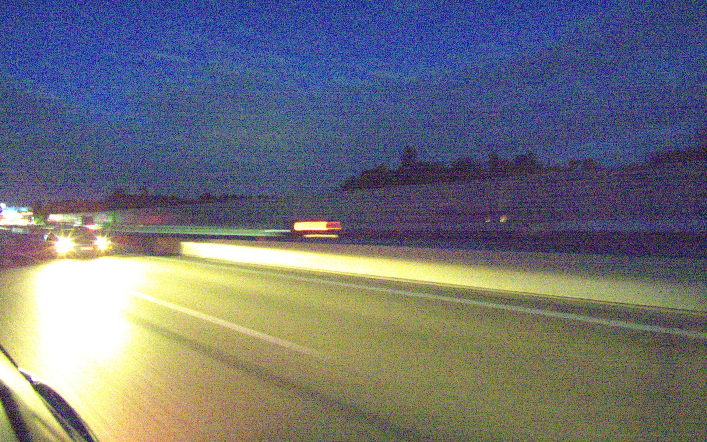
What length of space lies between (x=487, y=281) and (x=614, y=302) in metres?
2.14

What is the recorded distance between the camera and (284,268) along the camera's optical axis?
12058 millimetres

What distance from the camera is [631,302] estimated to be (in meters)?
6.04

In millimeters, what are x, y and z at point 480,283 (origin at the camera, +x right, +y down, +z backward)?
(2770, 1288, -7696)

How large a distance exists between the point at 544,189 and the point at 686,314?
20905mm

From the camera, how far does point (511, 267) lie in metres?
7.40

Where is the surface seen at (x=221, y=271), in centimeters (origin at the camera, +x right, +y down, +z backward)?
(-405, 160, -1176)

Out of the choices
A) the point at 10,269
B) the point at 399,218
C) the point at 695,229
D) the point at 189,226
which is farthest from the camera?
the point at 189,226

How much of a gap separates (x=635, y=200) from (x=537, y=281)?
768 inches

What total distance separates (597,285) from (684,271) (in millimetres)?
1172

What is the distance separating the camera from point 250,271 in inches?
466

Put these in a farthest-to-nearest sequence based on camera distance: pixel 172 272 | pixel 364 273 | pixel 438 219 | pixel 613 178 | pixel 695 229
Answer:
pixel 438 219 → pixel 613 178 → pixel 695 229 → pixel 172 272 → pixel 364 273

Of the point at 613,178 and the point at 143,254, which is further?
the point at 613,178

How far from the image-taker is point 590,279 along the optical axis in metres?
6.50

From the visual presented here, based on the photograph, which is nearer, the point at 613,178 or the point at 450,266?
the point at 450,266

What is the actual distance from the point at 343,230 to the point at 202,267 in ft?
35.7

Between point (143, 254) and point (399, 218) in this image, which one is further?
point (399, 218)

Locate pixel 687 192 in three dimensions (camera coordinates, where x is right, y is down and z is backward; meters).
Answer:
(18.35, -1.42, -19.85)

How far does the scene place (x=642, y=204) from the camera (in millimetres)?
21139

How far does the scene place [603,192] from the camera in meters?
22.3

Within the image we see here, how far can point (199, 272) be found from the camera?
11.8m

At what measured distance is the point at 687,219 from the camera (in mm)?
19748

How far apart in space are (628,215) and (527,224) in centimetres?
552
